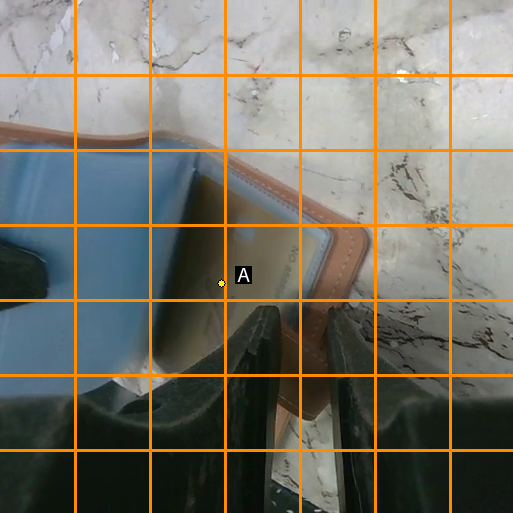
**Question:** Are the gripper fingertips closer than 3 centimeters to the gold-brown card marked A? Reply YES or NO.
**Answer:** NO

